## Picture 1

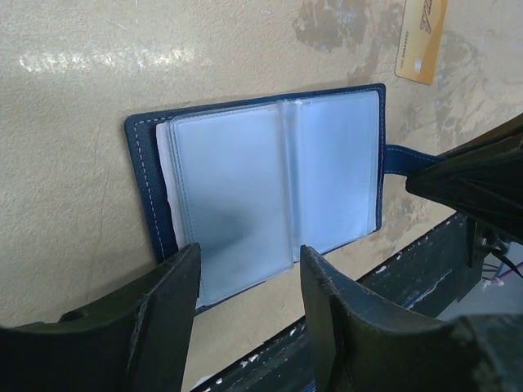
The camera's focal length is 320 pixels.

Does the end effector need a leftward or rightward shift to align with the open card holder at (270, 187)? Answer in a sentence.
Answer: To bring the tool in line with the open card holder at (270, 187), nudge it right.
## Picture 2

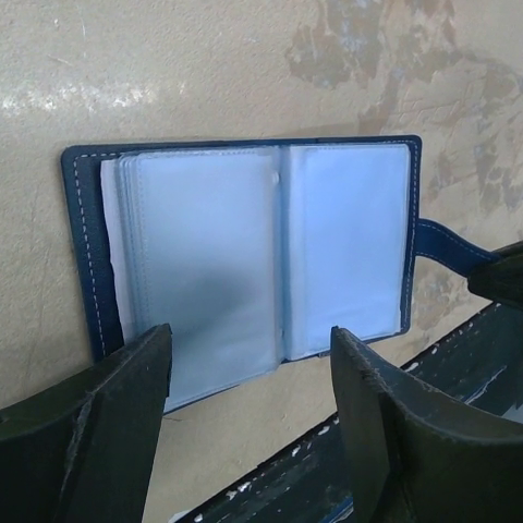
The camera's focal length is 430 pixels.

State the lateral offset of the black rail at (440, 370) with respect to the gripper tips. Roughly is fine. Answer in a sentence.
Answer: The horizontal offset in the image from the tool tip to the black rail at (440, 370) is 5 in to the right.
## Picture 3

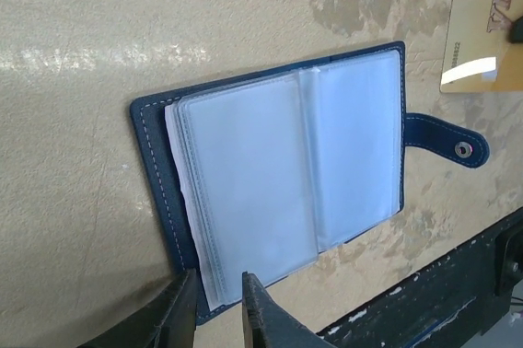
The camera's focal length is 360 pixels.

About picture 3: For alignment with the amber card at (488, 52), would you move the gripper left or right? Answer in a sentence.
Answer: For alignment with the amber card at (488, 52), the direction of travel is right.
